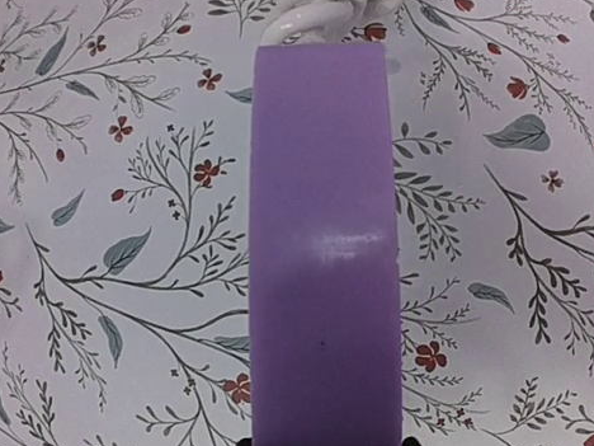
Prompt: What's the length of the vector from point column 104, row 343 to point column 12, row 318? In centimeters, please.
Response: 7.0 cm

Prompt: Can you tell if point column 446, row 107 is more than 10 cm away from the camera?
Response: yes

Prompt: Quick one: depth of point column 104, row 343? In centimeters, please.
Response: 20.3 cm

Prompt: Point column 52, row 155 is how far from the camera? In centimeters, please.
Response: 22.2 cm

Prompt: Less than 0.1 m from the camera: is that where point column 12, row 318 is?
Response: no

